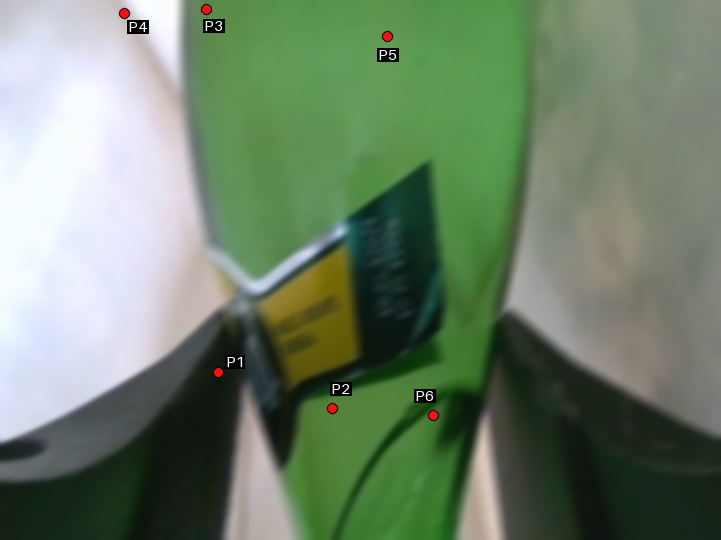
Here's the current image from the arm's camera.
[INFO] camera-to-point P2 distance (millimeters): 115
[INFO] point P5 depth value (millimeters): 101
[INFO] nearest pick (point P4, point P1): point P1
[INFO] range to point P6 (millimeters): 116
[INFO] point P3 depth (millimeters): 105
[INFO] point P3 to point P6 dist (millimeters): 74
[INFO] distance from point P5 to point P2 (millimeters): 59
